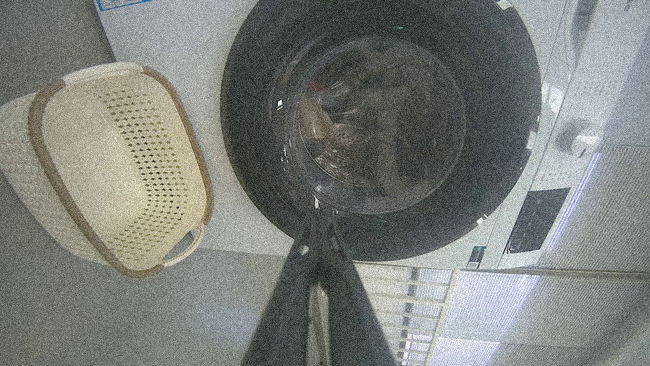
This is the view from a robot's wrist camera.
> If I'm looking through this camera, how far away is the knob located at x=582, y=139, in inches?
~12.6in
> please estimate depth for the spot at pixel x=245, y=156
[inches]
~15.9in
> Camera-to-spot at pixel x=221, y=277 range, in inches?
~29.4in
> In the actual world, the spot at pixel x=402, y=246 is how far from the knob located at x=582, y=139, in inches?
~11.5in
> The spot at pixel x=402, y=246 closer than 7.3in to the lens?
No
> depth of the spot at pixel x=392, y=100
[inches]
~15.1in
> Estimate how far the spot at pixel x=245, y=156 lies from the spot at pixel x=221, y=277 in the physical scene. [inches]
~20.2in
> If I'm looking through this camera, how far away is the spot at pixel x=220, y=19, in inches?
~13.5in
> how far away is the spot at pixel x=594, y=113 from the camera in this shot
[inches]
~12.1in
